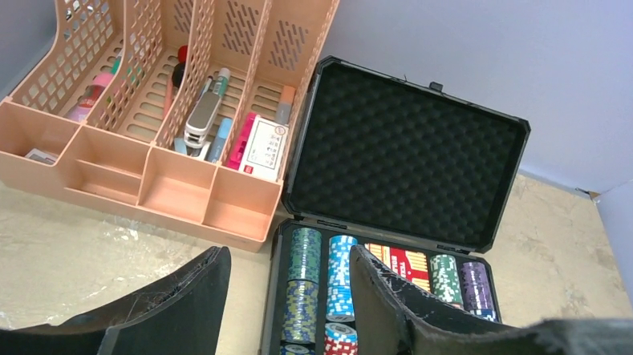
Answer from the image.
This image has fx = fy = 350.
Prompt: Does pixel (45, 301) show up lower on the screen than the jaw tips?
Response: Yes.

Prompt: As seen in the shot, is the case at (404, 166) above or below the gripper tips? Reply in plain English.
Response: The case at (404, 166) appears above the gripper tips in the shot.

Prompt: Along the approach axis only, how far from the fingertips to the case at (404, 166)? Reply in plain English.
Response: The forward offset of the case at (404, 166) from the gripper's fingertips along the tool axis is 28.7cm.

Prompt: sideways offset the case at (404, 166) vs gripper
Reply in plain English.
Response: In the left-right direction, the case at (404, 166) is displaced from the claw by 15.0cm right.

